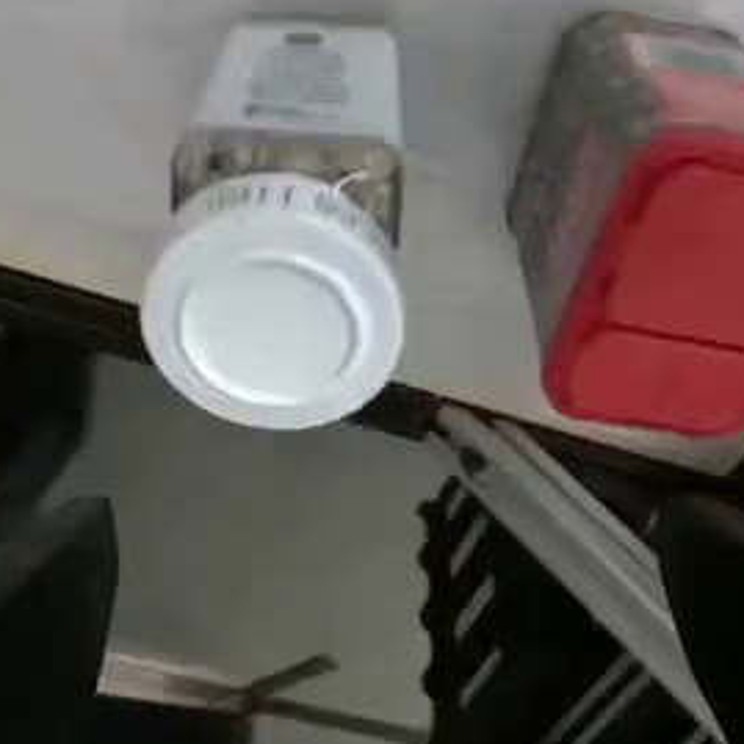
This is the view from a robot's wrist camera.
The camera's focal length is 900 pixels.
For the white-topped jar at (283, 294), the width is 0.040 m.
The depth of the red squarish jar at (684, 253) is 0.167 m.
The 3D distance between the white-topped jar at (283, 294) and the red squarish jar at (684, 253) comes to 0.077 m.
